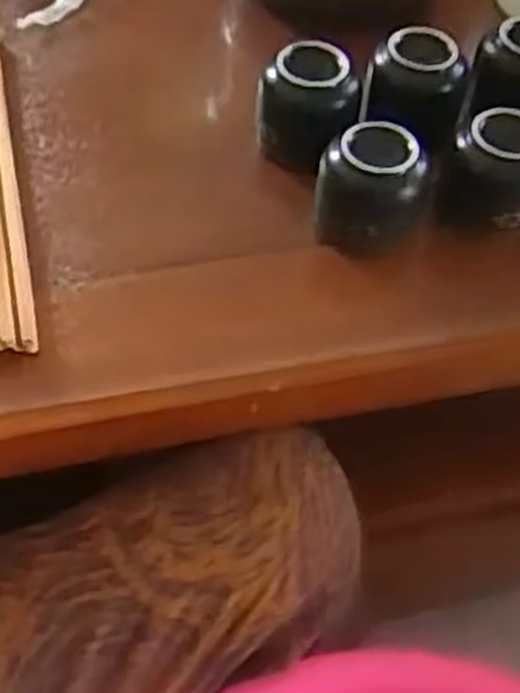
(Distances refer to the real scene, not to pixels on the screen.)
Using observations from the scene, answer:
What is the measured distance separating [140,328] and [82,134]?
0.140 meters

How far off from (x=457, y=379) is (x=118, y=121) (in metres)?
0.235

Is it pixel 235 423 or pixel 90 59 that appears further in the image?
pixel 90 59

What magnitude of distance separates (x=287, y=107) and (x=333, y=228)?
0.074 m

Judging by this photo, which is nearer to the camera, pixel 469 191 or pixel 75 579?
pixel 75 579

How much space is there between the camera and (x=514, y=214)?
0.434 meters

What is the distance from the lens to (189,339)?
0.407 m

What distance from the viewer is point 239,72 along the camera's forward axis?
1.993ft

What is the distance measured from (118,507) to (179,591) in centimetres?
5.0

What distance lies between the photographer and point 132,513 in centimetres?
39.3

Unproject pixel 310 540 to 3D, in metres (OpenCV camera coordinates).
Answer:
(0.022, 0.086, 0.392)

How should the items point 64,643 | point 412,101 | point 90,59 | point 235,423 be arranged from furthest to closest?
point 90,59 → point 412,101 → point 235,423 → point 64,643

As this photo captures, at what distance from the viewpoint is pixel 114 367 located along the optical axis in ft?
1.308

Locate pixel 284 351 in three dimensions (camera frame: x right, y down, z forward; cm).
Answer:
(1.1, 0.3, 40.5)

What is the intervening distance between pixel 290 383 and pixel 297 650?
0.443 feet

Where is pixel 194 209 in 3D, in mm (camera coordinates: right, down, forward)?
(-33, -69, 451)

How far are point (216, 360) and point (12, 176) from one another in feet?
0.509

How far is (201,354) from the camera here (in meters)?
0.403

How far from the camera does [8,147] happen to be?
1.564 feet

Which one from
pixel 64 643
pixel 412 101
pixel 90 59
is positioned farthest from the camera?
pixel 90 59

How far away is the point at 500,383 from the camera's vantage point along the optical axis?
43.3 cm

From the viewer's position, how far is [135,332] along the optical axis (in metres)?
0.409

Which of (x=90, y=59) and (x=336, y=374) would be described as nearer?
(x=336, y=374)
